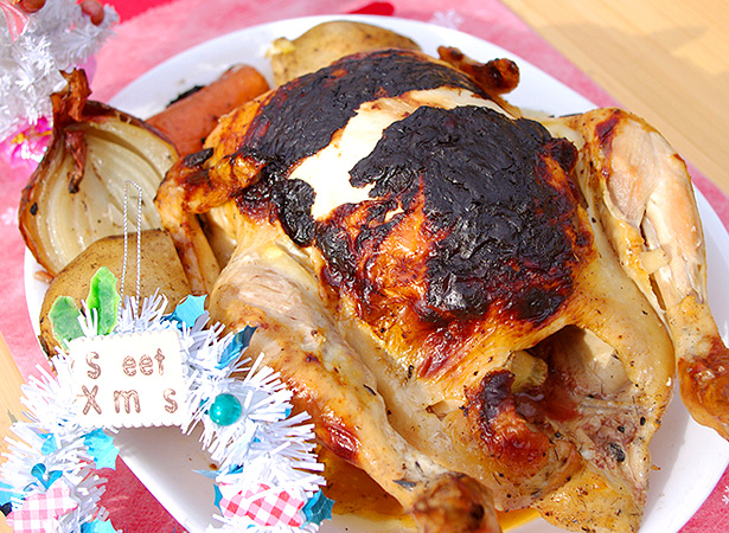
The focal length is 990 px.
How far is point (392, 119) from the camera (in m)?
0.386
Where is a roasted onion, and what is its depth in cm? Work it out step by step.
Location: (90, 178)
Edges: (45, 268), (123, 114)
Size in pixels = √((123 − 45)² + (268 − 114)²) = 173 px
Actual size ≈ 7.9 cm
Depth = focal length × actual size ÷ size in pixels = 990 × 7.9 ÷ 173 = 45.2 cm
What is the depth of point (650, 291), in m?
0.385
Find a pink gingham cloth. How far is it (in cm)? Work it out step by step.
Location: (264, 507)
Edges: (221, 501), (302, 513)
Size in pixels = √((302 − 221)² + (513 − 501)²) = 82 px
Actual size ≈ 2.7 cm
Depth = focal length × actual size ÷ size in pixels = 990 × 2.7 ÷ 82 = 32.6 cm
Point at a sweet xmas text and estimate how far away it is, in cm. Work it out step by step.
Location: (129, 379)
Edges: (72, 374), (184, 381)
Size in pixels = √((184 − 72)² + (381 − 374)²) = 112 px
Actual size ≈ 3.7 cm
Depth = focal length × actual size ÷ size in pixels = 990 × 3.7 ÷ 112 = 32.7 cm
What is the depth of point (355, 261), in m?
0.376
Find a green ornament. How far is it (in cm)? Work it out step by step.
Location: (104, 300)
Edges: (102, 267), (107, 334)
Size in pixels = √((107 − 102)² + (334 − 267)²) = 67 px
Actual size ≈ 2.3 cm
Depth = focal length × actual size ÷ size in pixels = 990 × 2.3 ÷ 67 = 34.0 cm
